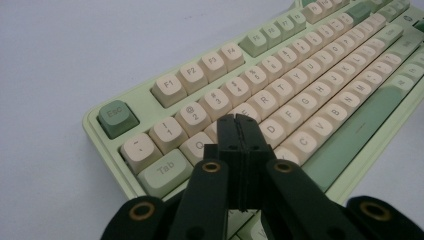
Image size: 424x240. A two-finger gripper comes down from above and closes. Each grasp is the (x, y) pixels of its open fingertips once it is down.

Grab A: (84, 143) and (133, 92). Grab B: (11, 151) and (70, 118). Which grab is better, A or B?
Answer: A

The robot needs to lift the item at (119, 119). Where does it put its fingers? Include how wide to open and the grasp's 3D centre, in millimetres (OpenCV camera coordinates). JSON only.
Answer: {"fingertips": [[84, 134], [148, 106]], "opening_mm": 40, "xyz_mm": [-57, 0, 132]}

